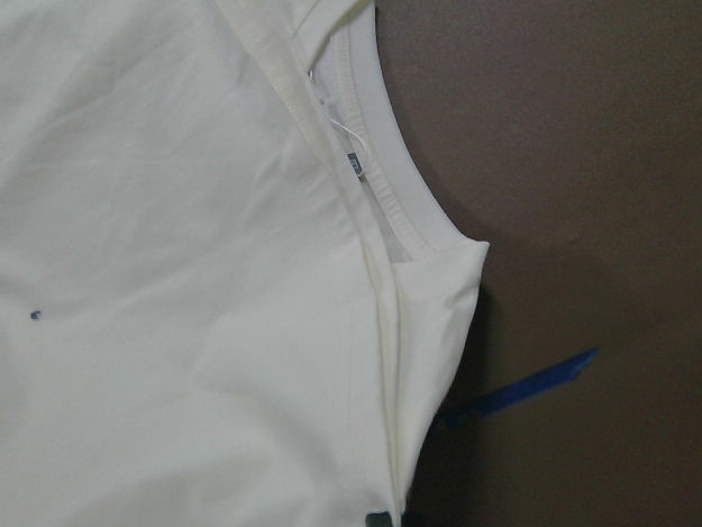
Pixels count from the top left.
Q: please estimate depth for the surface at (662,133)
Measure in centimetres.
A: Approximately 25.6 cm
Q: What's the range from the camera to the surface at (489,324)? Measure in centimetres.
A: Approximately 27.7 cm
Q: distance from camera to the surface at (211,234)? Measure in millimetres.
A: Approximately 321 mm
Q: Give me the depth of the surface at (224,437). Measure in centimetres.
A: Approximately 28.4 cm
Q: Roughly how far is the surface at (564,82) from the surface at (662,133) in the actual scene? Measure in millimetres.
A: Approximately 54 mm
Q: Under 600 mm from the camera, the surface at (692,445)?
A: Yes
